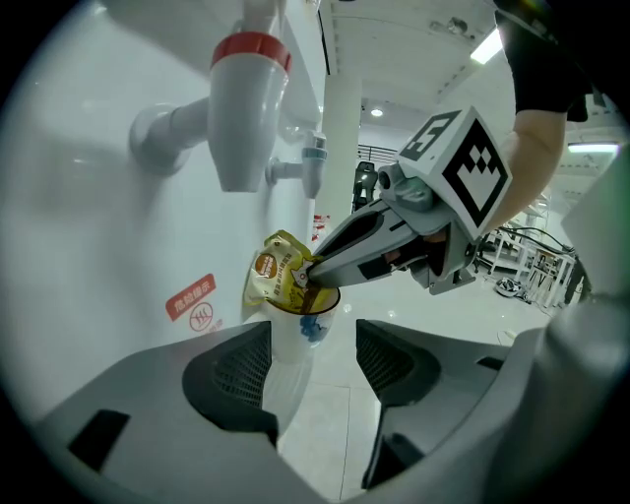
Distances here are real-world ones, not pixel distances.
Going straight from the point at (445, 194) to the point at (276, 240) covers 14 centimeters.
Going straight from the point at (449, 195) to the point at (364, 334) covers 10 centimeters.
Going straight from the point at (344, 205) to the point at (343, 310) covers 87 centimeters.
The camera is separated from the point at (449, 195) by 7 centimeters.
